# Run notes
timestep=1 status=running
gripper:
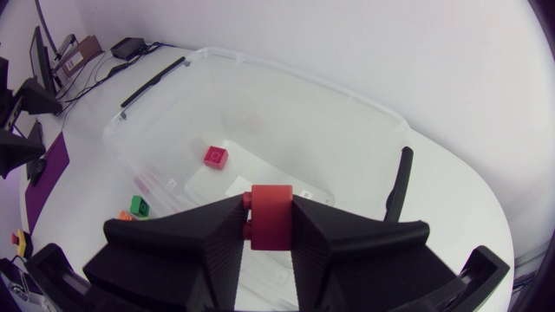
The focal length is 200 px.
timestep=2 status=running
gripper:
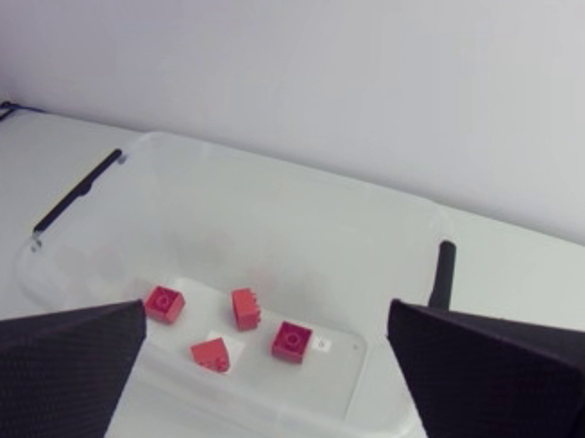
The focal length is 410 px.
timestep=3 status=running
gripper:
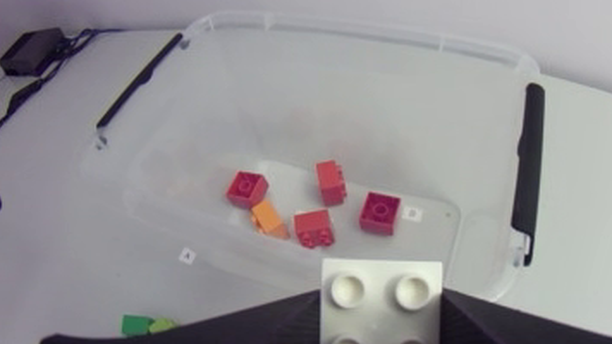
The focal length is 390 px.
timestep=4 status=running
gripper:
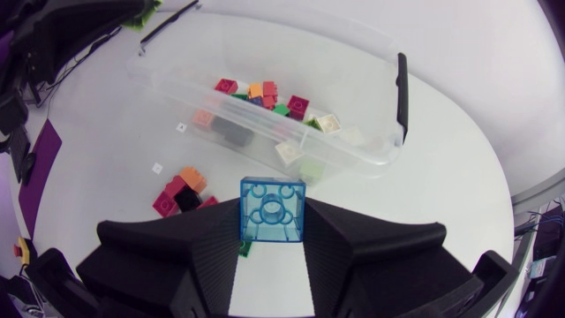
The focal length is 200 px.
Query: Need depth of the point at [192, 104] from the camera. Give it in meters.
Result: about 0.152m
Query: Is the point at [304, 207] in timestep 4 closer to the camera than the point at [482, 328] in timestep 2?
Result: no
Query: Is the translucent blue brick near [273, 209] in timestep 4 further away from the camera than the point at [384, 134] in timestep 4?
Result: no
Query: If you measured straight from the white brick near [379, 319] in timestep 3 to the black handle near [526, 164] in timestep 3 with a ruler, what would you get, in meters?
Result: about 0.130m
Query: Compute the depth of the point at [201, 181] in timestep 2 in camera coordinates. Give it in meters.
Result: about 0.357m
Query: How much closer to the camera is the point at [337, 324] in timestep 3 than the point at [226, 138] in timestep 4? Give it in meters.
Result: 0.173m
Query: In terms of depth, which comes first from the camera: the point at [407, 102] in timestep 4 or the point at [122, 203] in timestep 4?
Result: the point at [407, 102] in timestep 4
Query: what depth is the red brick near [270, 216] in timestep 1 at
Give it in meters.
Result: about 0.081m
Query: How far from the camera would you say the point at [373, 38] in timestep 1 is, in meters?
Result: about 0.306m
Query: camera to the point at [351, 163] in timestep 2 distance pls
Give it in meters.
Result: about 0.585m
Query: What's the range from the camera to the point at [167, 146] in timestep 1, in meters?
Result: about 0.260m
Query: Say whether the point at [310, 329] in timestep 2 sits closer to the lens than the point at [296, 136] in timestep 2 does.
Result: yes
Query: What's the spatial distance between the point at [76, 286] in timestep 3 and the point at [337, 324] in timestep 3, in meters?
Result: about 0.431m
